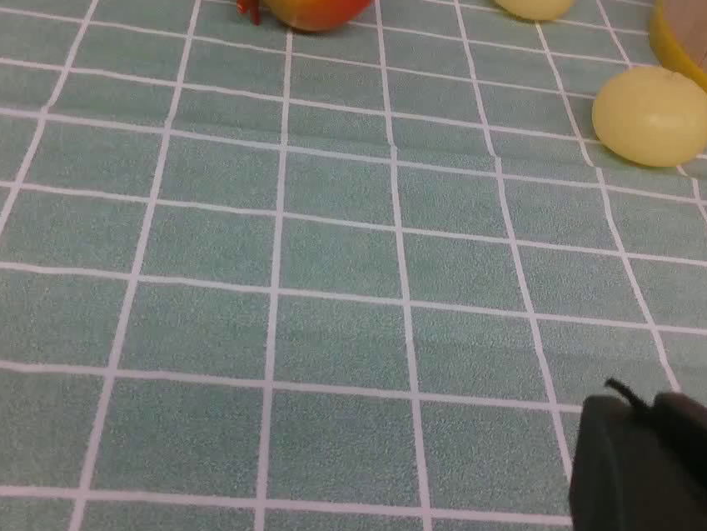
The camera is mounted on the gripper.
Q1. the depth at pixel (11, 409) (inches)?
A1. 8.4 in

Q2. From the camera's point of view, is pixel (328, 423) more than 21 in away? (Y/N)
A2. N

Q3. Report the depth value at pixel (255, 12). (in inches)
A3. 14.6 in

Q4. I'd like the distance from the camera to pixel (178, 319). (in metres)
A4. 0.245 m

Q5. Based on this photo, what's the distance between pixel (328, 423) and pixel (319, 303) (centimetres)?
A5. 4.7 cm

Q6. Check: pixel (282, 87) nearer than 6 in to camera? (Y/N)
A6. N

